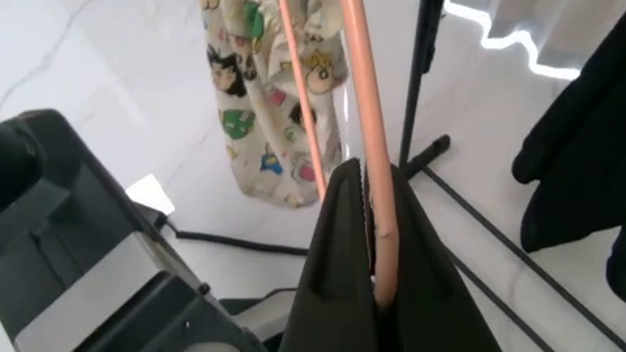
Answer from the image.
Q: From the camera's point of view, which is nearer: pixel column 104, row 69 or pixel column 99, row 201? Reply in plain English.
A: Of the two, pixel column 104, row 69 and pixel column 99, row 201, the one nearest the camera is pixel column 99, row 201.
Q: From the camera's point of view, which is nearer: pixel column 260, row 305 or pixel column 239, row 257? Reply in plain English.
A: Of the two, pixel column 260, row 305 and pixel column 239, row 257, the one nearest the camera is pixel column 260, row 305.
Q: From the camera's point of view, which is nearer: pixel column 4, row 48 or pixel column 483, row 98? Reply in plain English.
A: Of the two, pixel column 4, row 48 and pixel column 483, row 98, the one nearest the camera is pixel column 483, row 98.
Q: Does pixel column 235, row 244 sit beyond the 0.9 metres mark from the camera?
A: yep
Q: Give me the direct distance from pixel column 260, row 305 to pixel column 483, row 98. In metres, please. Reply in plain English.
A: Pixel column 483, row 98 lies at a distance from pixel column 260, row 305 of about 0.98 metres.
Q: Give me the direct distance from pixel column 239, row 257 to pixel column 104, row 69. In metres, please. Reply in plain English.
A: Between pixel column 239, row 257 and pixel column 104, row 69, the distance is 0.89 metres.
